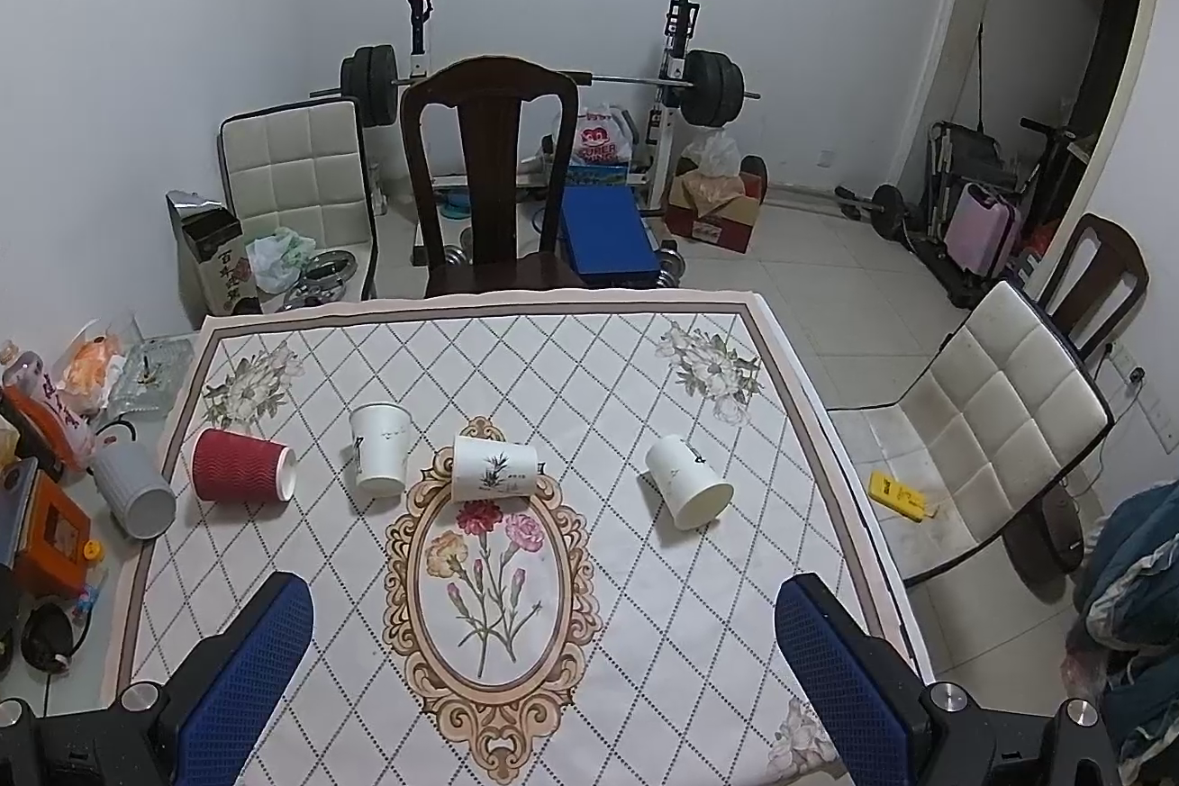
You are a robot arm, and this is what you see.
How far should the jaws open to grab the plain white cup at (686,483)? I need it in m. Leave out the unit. 0.061
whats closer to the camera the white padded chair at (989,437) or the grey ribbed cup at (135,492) grey ribbed cup
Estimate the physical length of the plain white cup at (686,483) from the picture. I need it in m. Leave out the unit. 0.105
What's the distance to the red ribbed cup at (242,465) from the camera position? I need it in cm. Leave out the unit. 53.1
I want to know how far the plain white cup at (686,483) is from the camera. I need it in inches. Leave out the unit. 21.7
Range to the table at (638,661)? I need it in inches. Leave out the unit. 19.3
